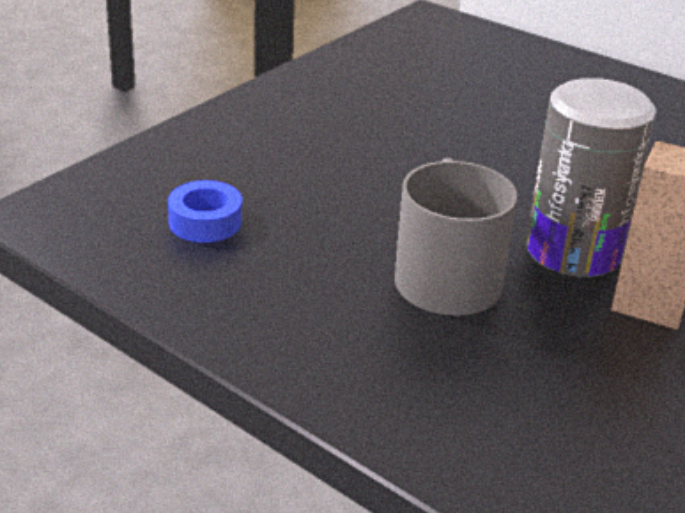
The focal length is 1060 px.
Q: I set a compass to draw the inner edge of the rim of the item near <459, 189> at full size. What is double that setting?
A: 68 millimeters
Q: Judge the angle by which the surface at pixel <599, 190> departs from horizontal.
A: 90 deg
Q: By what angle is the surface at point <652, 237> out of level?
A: 90 deg
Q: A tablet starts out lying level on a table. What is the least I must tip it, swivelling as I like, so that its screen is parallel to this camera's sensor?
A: 55 deg
